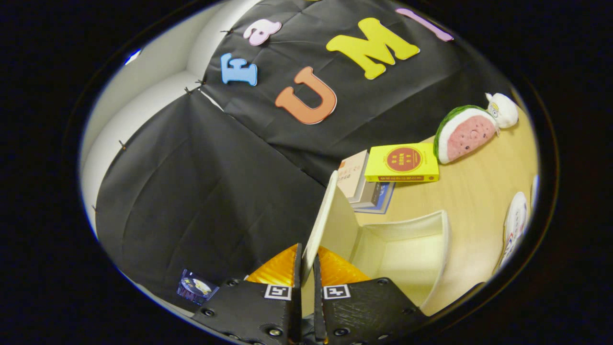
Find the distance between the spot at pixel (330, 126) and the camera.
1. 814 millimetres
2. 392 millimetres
1. 814 millimetres
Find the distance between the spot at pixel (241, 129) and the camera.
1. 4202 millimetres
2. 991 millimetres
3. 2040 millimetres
2. 991 millimetres
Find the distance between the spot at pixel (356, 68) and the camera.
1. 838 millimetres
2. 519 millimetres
2. 519 millimetres
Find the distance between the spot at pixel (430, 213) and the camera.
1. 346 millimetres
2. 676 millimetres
1. 346 millimetres
